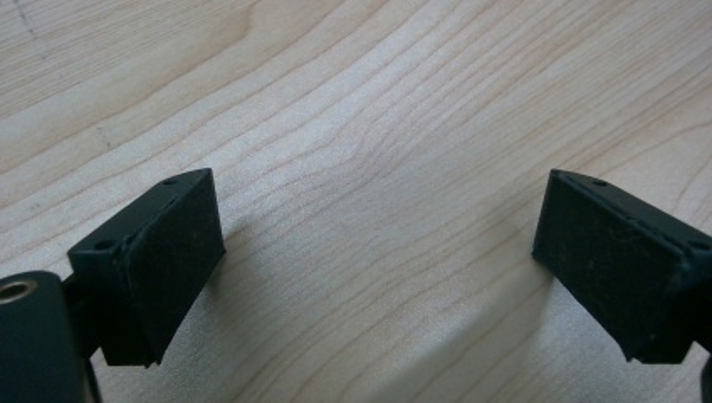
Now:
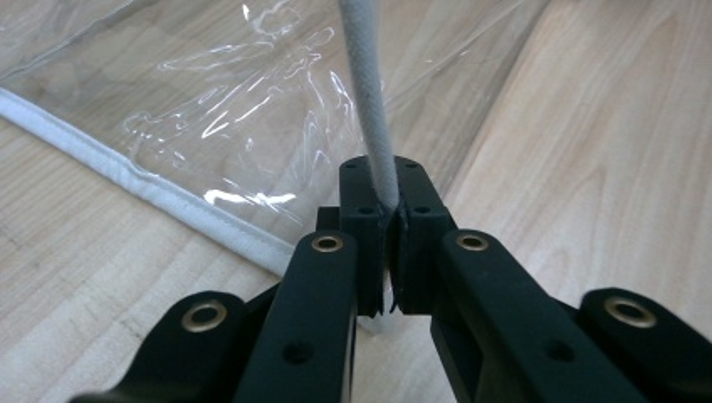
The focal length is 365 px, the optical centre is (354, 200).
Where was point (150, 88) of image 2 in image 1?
out of view
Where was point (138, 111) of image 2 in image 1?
out of view
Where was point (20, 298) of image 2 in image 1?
[21, 81]
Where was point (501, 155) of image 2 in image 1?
[585, 70]
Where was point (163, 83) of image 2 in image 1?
out of view
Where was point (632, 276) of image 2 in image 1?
out of view
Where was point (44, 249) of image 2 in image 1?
[55, 45]
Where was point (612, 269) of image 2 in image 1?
hidden
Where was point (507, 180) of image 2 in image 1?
[583, 99]
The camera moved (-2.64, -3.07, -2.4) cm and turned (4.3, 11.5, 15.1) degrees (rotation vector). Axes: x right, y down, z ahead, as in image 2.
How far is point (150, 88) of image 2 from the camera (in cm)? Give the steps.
Match in image 1: out of view, so can't triangulate
Depth ≈ 16.7 cm
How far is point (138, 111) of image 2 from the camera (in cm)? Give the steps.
Match in image 1: out of view, so can't triangulate
Depth ≈ 16.0 cm
